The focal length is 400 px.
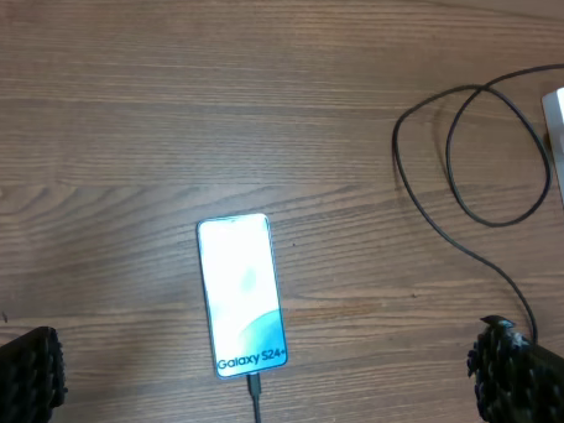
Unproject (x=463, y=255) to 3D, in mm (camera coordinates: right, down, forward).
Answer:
(224, 54, 511)

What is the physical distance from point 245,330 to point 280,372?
0.06 meters

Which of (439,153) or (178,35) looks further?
(439,153)

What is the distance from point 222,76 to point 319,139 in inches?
5.23

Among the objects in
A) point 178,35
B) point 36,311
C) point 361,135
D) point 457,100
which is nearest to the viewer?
point 36,311

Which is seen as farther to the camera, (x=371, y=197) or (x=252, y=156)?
(x=371, y=197)

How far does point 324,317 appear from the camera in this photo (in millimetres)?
442

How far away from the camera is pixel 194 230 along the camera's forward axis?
412 millimetres

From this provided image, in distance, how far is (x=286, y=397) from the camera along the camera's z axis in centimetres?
41.6

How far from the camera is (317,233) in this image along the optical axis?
454 millimetres

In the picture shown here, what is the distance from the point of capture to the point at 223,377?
39.9cm

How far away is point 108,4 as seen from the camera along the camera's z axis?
1.376ft

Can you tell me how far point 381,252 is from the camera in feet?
1.56

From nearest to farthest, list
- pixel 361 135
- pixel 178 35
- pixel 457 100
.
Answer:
1. pixel 178 35
2. pixel 361 135
3. pixel 457 100

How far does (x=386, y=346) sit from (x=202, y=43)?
40.0cm

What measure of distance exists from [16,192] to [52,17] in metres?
0.19

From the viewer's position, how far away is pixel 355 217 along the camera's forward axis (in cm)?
47.2

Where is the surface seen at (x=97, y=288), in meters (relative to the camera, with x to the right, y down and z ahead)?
(-0.177, 0.074, 0.375)

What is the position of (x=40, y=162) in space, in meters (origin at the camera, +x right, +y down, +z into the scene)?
(-0.235, -0.048, 0.375)

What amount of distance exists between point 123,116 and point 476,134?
1.467 feet

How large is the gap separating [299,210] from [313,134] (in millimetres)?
93

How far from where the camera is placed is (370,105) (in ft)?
1.65

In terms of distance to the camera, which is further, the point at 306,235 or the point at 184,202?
the point at 306,235
